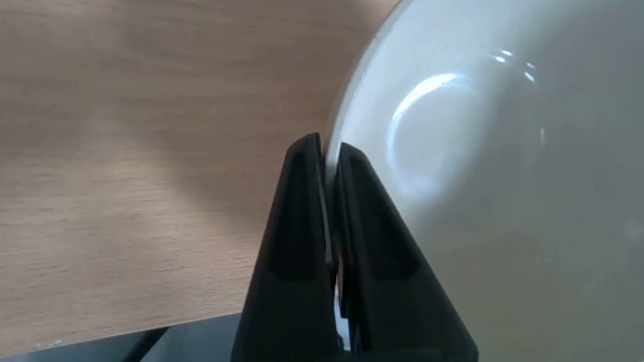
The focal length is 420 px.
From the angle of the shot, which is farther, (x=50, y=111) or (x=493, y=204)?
(x=493, y=204)

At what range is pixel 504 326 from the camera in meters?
0.177

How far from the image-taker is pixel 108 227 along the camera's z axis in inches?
5.05

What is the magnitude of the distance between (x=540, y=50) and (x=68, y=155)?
18.1 cm

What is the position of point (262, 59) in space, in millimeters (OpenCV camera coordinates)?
(-24, -49, 167)

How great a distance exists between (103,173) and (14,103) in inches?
1.29

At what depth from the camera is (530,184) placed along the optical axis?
19.4 cm

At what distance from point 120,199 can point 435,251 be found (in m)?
0.129

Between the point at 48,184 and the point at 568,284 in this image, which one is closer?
the point at 48,184

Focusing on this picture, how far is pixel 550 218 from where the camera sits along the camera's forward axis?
0.192m

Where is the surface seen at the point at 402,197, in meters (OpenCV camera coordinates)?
(0.034, 0.007, 0.181)

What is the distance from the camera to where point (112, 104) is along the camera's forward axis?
0.135 meters

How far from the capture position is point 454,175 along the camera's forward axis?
0.627ft

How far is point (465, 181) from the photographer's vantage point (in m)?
0.193

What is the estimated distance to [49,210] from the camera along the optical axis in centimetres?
12.1

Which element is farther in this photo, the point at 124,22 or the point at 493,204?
the point at 493,204

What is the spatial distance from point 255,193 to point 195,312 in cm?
4.6

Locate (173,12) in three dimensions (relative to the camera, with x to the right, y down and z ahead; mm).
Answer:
(-55, -63, 151)

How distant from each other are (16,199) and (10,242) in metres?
0.013

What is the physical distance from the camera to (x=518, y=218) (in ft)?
0.636

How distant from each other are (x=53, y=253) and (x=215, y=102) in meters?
0.073
